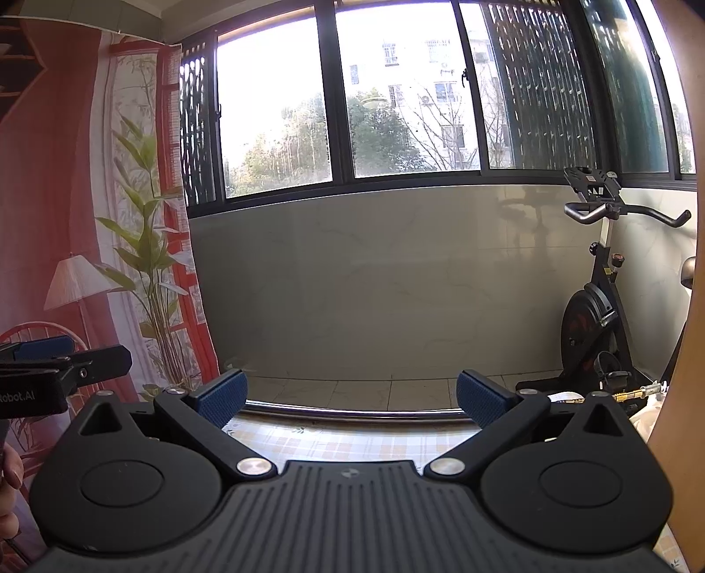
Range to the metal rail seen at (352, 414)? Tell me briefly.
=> 0.65 m or so.
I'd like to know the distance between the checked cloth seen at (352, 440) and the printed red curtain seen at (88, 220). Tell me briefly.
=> About 0.90 m apart.
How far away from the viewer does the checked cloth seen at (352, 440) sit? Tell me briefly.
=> Depth: 0.60 m.
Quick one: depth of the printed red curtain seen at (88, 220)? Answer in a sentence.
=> The printed red curtain seen at (88, 220) sits about 0.70 m away.
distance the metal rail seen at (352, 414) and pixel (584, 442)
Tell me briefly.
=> Around 0.64 m.
